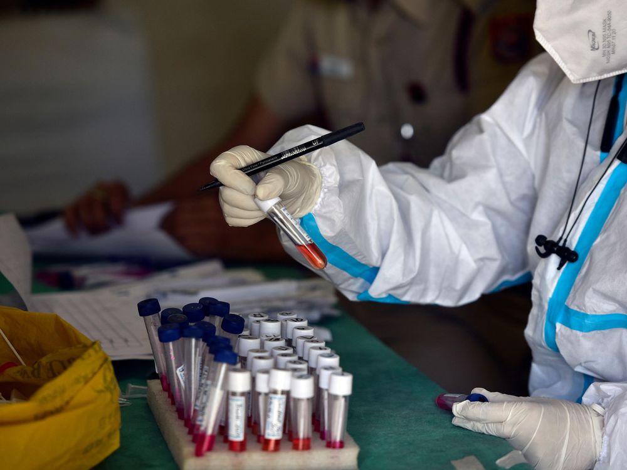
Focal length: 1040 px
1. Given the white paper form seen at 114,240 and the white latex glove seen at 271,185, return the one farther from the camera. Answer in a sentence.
Between the white paper form seen at 114,240 and the white latex glove seen at 271,185, the object deeper in the scene is the white paper form.
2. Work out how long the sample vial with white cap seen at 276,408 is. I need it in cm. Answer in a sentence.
The maximum extent of the sample vial with white cap seen at 276,408 is roughly 5.9 cm.
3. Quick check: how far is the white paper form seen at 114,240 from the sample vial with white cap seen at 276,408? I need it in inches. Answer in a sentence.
The white paper form seen at 114,240 and the sample vial with white cap seen at 276,408 sit about 29.7 in from each other.
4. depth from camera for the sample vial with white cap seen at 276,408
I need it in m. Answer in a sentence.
The sample vial with white cap seen at 276,408 lies at roughly 0.730 m from the camera.
